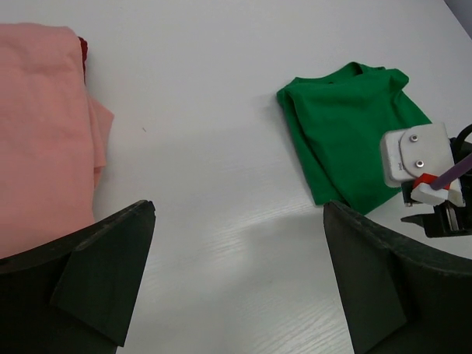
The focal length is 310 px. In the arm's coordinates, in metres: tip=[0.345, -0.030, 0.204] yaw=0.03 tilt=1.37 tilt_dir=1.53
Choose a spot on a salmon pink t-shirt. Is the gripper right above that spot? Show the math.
Salmon pink t-shirt: at (39, 120)
Where the gripper would land: (187, 268)
Gap right in the image ≈ -0.145 m
Gap up in the image ≈ 0.104 m
Image right, in the arm's axes = (cos(yaw), sin(yaw)) = (cos(0.03), sin(0.03)) = (1.000, 0.030)
Image up, in the arm's axes = (-sin(yaw), cos(yaw)) = (-0.030, 1.000)
Move = gap right * image right + gap up * image up = -0.145 * (1.000, 0.030) + 0.104 * (-0.030, 1.000) = (-0.148, 0.100) m
Goal = tip + move = (0.345, -0.030) + (-0.148, 0.100) = (0.197, 0.070) m
Length of the move = sqrt((-0.148)^2 + 0.100^2) = 0.179 m
Lined up (within 0.02 m)? 0.179 >= 0.02, so no
